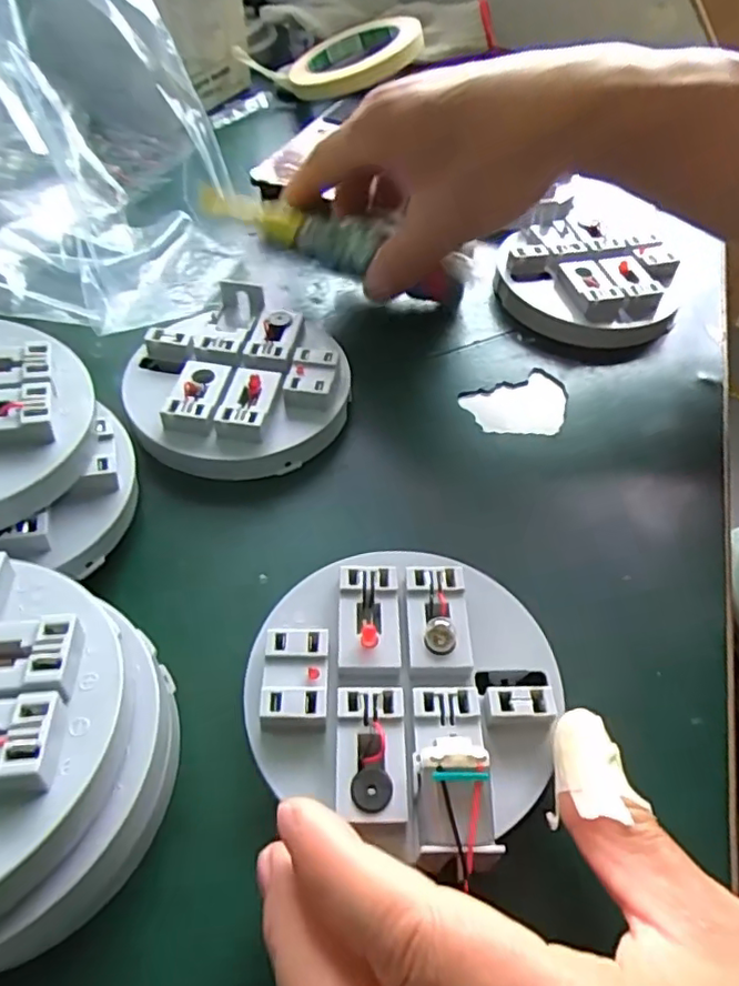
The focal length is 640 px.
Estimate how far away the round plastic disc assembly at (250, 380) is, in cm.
30.4
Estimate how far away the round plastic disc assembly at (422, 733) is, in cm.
20.7
